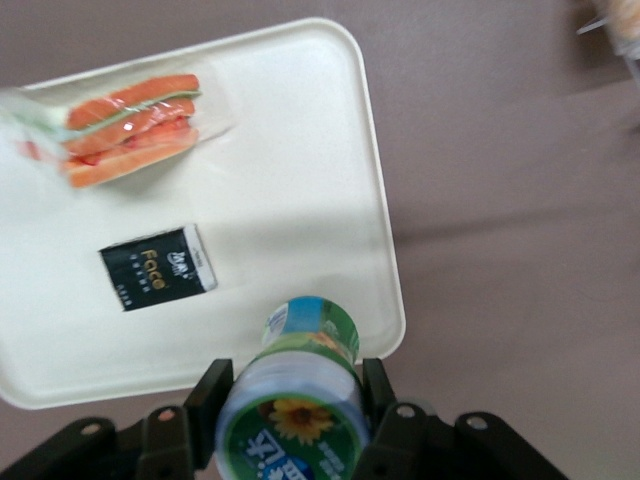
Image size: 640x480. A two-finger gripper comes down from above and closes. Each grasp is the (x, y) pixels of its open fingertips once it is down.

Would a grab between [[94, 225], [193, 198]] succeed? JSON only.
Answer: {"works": false, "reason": "misses"}

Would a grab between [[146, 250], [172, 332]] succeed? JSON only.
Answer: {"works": false, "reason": "finger_hits_object"}

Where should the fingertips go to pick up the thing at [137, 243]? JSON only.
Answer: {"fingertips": [[147, 219], [179, 305]]}

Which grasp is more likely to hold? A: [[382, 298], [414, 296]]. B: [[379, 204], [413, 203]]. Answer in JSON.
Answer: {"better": "A", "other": "slips"}

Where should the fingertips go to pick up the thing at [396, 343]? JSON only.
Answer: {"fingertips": [[375, 271], [413, 272]]}

